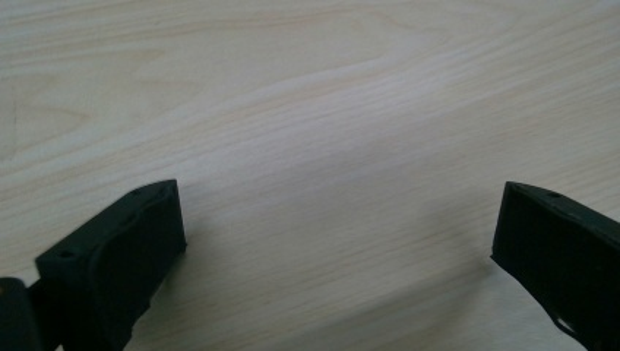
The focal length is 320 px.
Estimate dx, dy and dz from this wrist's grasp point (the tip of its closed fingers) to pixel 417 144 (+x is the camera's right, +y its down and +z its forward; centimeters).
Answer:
(2.9, -1.9, 0.0)

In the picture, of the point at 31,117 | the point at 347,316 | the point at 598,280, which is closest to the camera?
the point at 598,280

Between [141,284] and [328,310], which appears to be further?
[328,310]

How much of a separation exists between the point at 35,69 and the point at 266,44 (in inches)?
3.47

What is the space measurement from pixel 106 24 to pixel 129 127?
53mm

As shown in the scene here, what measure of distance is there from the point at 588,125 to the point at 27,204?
0.20m

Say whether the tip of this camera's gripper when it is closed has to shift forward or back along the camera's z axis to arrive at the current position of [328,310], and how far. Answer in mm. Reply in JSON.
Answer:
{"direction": "back", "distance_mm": 22}

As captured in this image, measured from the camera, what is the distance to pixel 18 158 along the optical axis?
0.348 ft

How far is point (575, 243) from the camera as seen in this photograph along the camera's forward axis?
6.4cm

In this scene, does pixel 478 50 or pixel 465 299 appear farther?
pixel 478 50

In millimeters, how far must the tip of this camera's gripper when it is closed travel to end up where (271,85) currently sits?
49

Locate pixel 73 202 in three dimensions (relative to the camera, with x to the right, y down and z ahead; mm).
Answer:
(-76, 9, 101)

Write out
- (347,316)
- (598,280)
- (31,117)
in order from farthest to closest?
(31,117), (347,316), (598,280)

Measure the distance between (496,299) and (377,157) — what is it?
0.187ft

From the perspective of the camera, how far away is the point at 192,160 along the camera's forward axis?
0.11 metres

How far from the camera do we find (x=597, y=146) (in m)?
0.12

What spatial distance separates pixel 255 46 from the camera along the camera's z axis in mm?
128

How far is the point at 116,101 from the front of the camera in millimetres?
116

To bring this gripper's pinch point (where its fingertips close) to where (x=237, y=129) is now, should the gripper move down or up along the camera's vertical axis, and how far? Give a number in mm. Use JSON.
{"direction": "up", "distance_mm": 24}

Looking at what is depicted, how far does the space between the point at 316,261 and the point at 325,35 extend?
91 mm

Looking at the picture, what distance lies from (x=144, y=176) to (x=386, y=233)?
0.08 meters

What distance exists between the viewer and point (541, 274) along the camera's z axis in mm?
72

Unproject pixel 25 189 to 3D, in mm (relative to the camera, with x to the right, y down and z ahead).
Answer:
(-92, 4, 102)

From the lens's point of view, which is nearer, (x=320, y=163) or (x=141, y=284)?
(x=141, y=284)

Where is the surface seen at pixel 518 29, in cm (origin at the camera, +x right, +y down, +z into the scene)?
(9.1, -6.4, 13.7)

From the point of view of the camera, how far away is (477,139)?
0.12 m

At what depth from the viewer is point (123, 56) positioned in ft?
0.41
